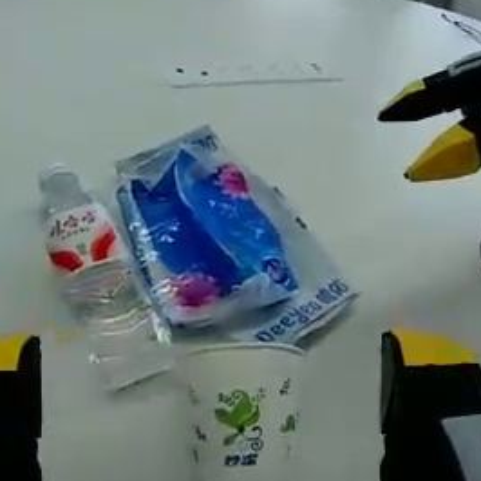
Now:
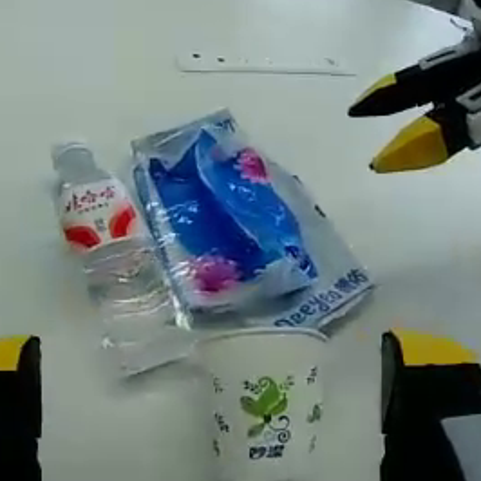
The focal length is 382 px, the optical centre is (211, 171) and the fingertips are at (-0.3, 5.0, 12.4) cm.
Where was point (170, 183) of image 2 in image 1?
[152, 203]
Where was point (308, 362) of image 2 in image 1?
[280, 375]
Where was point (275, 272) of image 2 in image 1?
[252, 287]
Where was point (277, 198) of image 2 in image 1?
[258, 211]
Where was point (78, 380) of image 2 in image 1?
[68, 393]
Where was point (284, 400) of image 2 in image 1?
[257, 412]
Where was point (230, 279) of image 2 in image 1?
[211, 294]
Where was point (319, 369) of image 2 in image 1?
[292, 381]
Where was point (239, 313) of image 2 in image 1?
[219, 327]
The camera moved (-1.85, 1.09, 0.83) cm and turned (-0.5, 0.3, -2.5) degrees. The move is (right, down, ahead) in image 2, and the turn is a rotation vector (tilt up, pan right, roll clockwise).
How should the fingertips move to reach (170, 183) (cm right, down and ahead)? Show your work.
In image 1: (152, 203)
Lens distortion: too large to triangulate
Depth ≈ 28.6 cm
Right of the camera = (x - centre x) × depth / focal length = (170 - 211) × 28.6 / 382 = -3.1 cm
Down from the camera = (y - centre y) × depth / focal length = (183 - 171) × 28.6 / 382 = 0.9 cm
From the fingertips = (right, down, depth) - fingertips = (-3.1, 0.9, 28.6) - (-0.3, 5.0, 12.4) = (-2.8, -4.1, 16.2) cm
Is that point where the fingertips would close? no
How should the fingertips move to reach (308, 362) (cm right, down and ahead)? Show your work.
In image 1: (280, 375)
Lens distortion: too large to triangulate
Depth ≈ 17.3 cm
Right of the camera ≈ 4.9 cm
Down from the camera ≈ 9.8 cm
From the fingertips = (right, down, depth) - fingertips = (4.9, 9.8, 17.3) - (-0.3, 5.0, 12.4) = (5.2, 4.8, 4.9) cm
Is that point where the fingertips would close? no
